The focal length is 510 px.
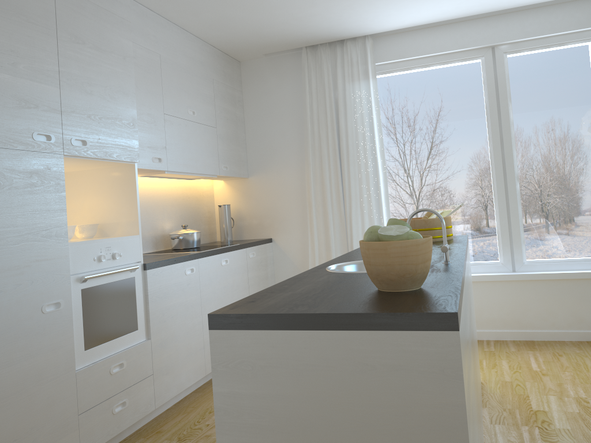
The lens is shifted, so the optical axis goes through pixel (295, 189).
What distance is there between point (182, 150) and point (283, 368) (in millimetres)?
2890

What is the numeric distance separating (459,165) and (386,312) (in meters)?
3.56

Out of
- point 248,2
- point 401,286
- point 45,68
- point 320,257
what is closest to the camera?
point 401,286

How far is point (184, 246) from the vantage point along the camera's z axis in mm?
4121

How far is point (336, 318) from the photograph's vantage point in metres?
1.17

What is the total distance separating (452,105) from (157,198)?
2650 millimetres

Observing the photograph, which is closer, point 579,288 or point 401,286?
point 401,286

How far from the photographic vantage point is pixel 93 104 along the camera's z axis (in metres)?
2.71

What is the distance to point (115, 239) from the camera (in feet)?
9.23

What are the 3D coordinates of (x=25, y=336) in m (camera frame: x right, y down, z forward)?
(-1.15, 0.63, 2.18)

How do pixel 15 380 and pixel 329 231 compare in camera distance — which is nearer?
pixel 15 380

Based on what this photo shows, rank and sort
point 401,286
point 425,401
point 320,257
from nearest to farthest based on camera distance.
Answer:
1. point 425,401
2. point 401,286
3. point 320,257

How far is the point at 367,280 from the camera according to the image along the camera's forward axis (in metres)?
1.65

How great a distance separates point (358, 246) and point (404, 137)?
107cm

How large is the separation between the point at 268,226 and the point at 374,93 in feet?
5.25

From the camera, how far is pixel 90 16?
2747 millimetres

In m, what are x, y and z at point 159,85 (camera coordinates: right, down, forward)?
(-0.98, -0.75, 3.67)

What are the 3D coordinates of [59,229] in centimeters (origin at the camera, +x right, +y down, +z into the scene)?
(-111, 19, 241)

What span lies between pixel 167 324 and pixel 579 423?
2343mm

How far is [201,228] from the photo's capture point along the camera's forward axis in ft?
15.8

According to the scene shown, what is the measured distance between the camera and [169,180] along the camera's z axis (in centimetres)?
439

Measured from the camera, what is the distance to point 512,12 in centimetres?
424

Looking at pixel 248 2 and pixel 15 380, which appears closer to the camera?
pixel 15 380
